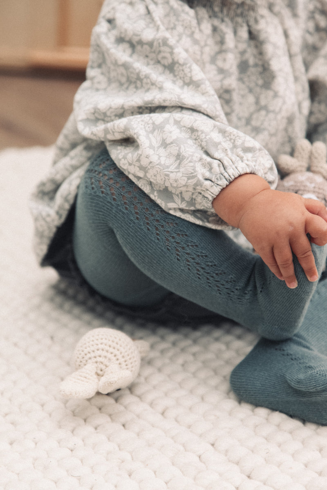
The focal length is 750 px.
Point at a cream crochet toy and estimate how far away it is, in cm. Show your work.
Position in the image: (104, 363)
Edges: (61, 393), (144, 340)
Size in the image = √((144 − 61)² + (393 − 340)²) = 98 px
Actual size ≈ 8.5 cm
Distance = focal length × actual size ÷ size in the image = 750 × 8.5 ÷ 98 = 65.1 cm
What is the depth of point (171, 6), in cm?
69.9
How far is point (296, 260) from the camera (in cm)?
57.8
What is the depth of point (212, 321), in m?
0.766
